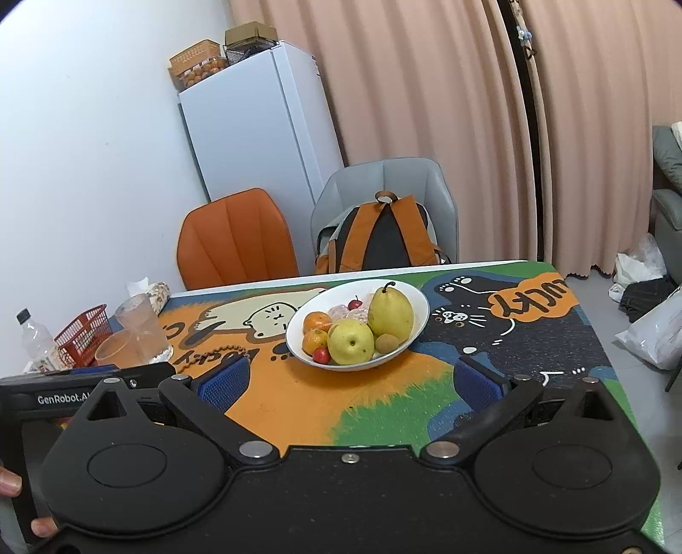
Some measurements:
[INFO] camera-to-spot at pixel (285,102) distance: 41.8 inches
[INFO] the spot at pixel (424,57) distance from viewpoint: 48.2 inches
[INFO] farther from viewpoint the spot at pixel (430,281) vs the spot at pixel (186,257): the spot at pixel (186,257)
[INFO] the spot at pixel (511,306) or the spot at pixel (103,105) in front: the spot at pixel (511,306)
[INFO] camera depth of the spot at pixel (316,200): 48.9 inches
